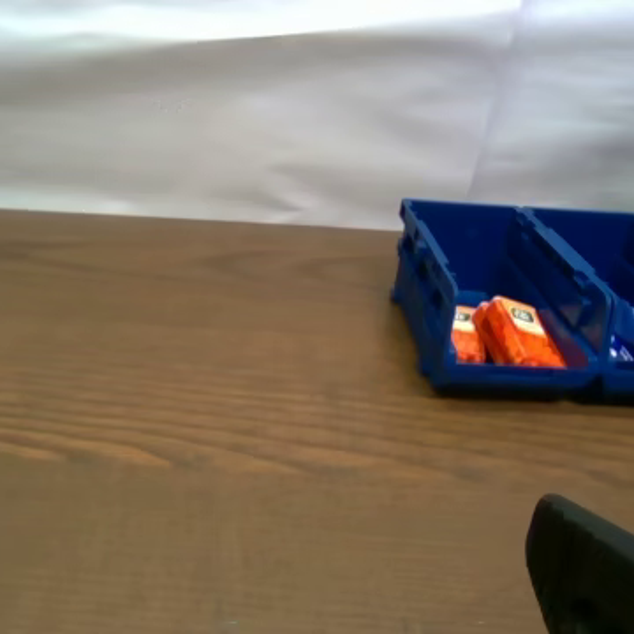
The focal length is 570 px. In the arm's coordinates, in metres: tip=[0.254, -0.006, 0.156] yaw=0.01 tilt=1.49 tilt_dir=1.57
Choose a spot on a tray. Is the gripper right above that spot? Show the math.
Tray: pixel (421, 300)
Where the gripper would land: below the picture
Offset right in the picture ≈ 0.118 m
Offset up in the picture ≈ 0.299 m
Picture right, in the arm's axes = (cos(yaw), sin(yaw)) = (cos(0.01), sin(0.01)) = (1.000, 0.010)
Picture up, in the arm's axes = (-sin(yaw), cos(yaw)) = (-0.010, 1.000)
Move = offset right × picture right + offset up × picture up = 0.118 × (1.000, 0.010) + 0.299 × (-0.010, 1.000) = (0.115, 0.300) m
Goal = tip + move = (0.254, -0.006) + (0.115, 0.300) = (0.369, 0.294) m
Length of the move = √(0.115² + 0.300²) = 0.321 m
Lined up (within 0.02 m)? 0.321 ≥ 0.02, so no
